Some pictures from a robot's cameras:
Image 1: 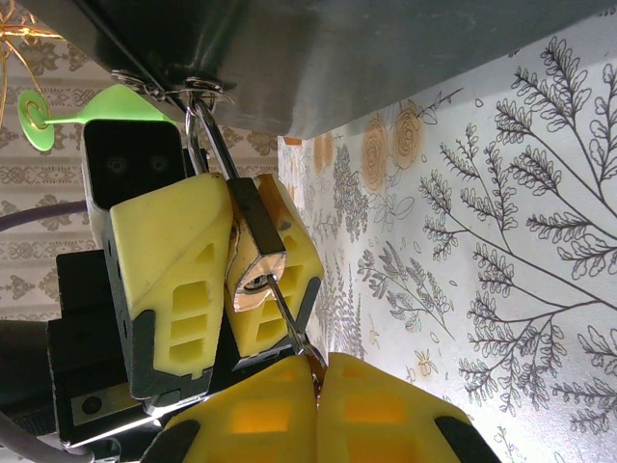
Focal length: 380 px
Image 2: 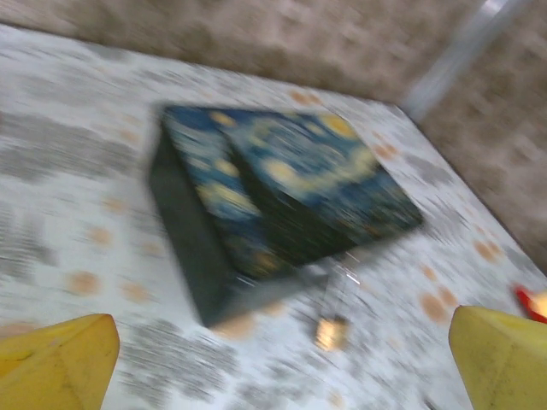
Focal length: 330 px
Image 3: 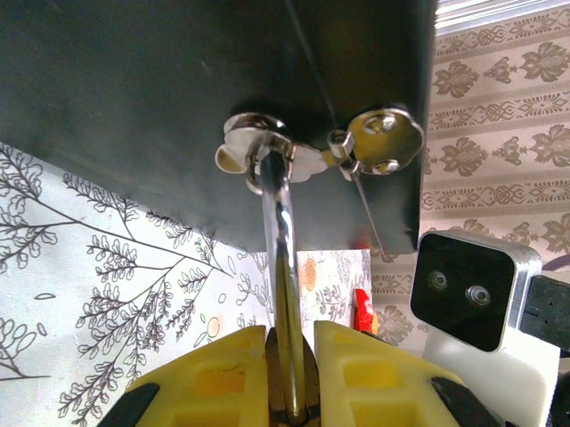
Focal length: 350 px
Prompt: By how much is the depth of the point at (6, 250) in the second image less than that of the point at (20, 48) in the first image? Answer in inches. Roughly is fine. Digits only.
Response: 17

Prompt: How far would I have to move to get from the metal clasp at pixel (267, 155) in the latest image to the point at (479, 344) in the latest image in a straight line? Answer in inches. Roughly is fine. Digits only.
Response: 5

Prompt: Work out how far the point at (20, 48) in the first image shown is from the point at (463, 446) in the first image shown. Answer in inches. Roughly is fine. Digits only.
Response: 35

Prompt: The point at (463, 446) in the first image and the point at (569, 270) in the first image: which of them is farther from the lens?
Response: point at (569, 270) in the first image

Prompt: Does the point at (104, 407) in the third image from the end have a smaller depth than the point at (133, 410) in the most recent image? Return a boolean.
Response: false

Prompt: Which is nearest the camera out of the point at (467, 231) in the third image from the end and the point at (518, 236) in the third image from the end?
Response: point at (518, 236) in the third image from the end

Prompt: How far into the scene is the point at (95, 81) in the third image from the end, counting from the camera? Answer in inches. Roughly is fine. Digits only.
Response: 27

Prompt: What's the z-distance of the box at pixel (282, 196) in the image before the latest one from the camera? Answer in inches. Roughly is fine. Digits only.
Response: 11

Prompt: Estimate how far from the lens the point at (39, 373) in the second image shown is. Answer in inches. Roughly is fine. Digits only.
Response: 3

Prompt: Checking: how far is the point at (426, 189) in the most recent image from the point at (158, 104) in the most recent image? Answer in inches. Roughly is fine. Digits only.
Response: 23

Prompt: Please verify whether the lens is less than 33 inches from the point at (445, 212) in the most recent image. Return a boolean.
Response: true

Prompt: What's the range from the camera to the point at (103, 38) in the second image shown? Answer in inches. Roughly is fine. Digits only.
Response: 18

